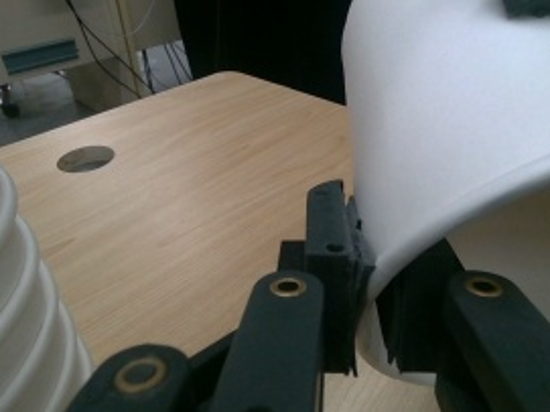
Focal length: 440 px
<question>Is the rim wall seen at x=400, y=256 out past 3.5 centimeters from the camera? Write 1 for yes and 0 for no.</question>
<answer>1</answer>
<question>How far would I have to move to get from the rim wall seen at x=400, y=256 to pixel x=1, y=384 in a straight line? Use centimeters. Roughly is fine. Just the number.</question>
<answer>8</answer>
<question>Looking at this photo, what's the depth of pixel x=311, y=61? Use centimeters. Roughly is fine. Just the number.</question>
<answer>132</answer>
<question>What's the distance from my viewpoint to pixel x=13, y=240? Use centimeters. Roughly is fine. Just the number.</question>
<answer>10</answer>
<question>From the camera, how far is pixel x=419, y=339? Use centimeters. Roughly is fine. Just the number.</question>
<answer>8</answer>
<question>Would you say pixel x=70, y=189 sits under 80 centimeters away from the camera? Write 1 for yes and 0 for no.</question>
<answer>1</answer>
